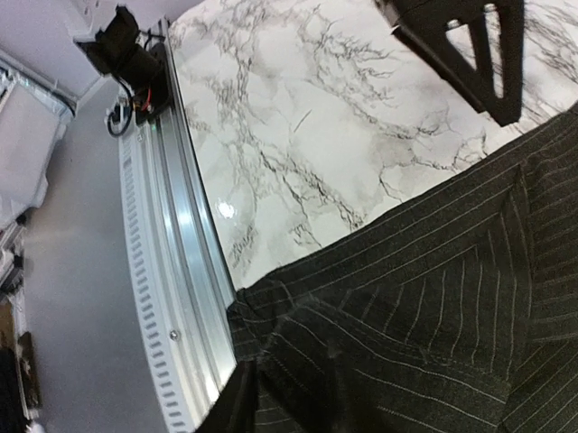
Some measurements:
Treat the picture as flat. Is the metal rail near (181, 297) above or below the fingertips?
above
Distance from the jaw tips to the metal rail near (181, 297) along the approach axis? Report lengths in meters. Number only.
0.162
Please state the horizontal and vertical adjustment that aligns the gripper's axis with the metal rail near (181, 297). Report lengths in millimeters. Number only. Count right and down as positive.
-98, 112
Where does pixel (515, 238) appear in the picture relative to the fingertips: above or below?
above
